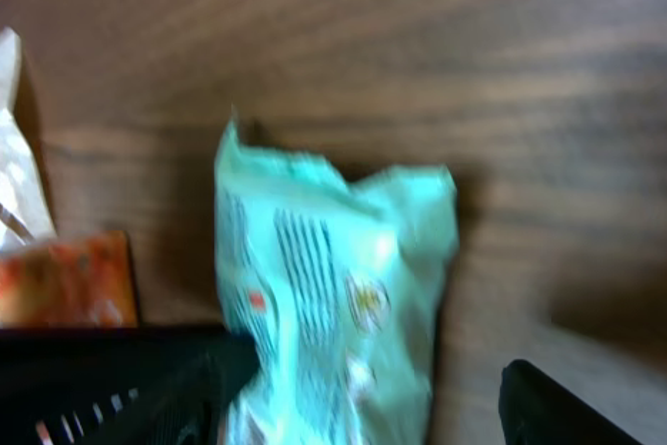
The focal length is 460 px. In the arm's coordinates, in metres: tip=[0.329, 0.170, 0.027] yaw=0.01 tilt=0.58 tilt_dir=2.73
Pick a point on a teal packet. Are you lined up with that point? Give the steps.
Teal packet: pixel (334, 248)
Where the gripper would land: (386, 360)
Error right in the image ≈ -0.012 m
Error up in the image ≈ 0.024 m
Image right, in the arm's axes = (cos(yaw), sin(yaw)) = (cos(0.01), sin(0.01)) = (1.000, 0.010)
Image up, in the arm's axes = (-sin(yaw), cos(yaw)) = (-0.010, 1.000)
Move = error right × image right + error up × image up = -0.012 × (1.000, 0.010) + 0.024 × (-0.010, 1.000) = (-0.012, 0.024) m
Target = tip + move = (0.329, 0.170) + (-0.012, 0.024) = (0.317, 0.194) m
Distance to move = √((-0.012)² + 0.024²) = 0.027 m
Lined up (within 0.02 m)? 0.027 ≥ 0.02, so no
